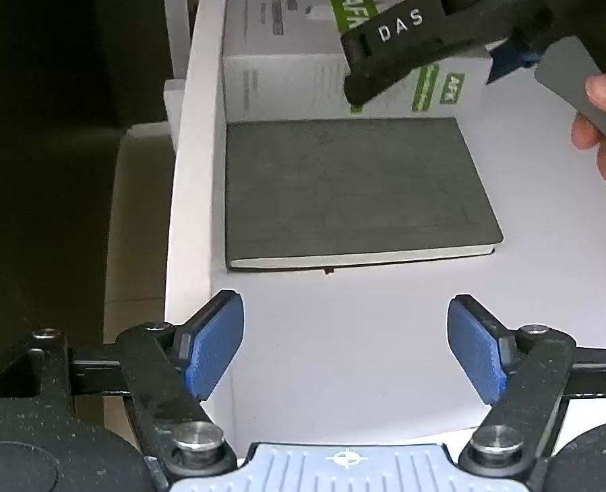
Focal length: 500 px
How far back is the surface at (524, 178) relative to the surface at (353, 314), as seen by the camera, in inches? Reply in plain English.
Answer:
2.1 inches, approximately.
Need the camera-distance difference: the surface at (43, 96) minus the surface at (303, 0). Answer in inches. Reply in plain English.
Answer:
It's 7.8 inches farther away.
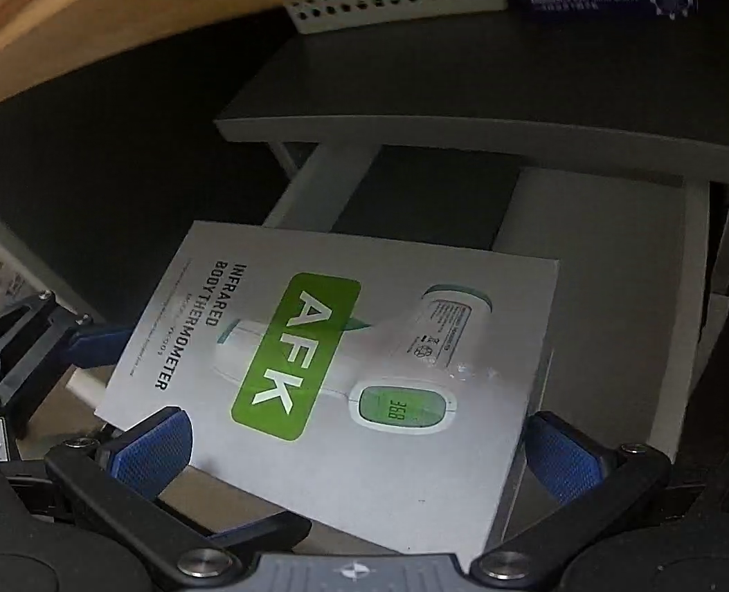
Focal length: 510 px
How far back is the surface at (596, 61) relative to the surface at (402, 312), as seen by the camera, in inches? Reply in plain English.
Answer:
5.0 inches, approximately.
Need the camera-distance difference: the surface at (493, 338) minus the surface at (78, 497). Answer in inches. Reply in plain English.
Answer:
It's 2.6 inches farther away.
